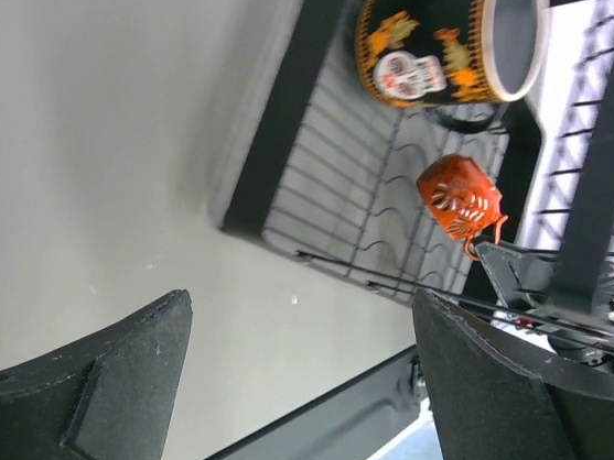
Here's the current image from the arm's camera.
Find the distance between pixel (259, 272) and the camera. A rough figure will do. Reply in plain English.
Along the camera's viewing axis, pixel (259, 272) is 363 mm out.

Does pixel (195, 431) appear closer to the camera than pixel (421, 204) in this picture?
yes

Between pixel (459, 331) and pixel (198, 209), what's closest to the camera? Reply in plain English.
Between pixel (459, 331) and pixel (198, 209), the lens is nearest to pixel (459, 331).

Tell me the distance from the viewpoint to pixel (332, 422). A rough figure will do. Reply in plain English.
Measured from the camera, pixel (332, 422) is 466 mm away.

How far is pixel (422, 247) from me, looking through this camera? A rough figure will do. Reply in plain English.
From where the picture was taken, pixel (422, 247) is about 507 mm away.

